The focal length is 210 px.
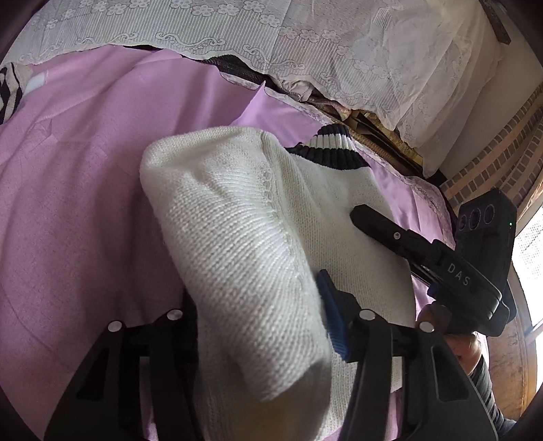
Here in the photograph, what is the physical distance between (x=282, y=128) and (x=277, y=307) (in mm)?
345

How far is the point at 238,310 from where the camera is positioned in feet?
0.218

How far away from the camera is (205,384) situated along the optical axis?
2.43 inches

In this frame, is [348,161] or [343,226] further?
[348,161]

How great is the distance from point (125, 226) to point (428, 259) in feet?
0.622

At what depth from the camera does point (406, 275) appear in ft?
0.405

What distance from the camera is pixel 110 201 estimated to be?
0.107 meters

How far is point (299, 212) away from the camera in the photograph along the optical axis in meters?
0.129

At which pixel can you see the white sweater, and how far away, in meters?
(238, 221), 0.087 meters

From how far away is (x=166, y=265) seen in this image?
0.112 m

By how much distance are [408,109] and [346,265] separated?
682 mm

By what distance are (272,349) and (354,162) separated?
0.171 metres

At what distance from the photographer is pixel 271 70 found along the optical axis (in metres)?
0.469

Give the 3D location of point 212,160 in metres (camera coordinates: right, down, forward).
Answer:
(-0.032, -0.033, 0.109)

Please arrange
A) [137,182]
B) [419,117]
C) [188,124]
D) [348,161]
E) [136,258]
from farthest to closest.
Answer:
[419,117] → [188,124] → [348,161] → [137,182] → [136,258]

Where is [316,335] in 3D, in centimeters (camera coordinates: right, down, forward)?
(1.7, 4.3, 6.9)

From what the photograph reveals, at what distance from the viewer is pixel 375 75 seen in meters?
0.459

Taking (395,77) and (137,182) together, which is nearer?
(137,182)
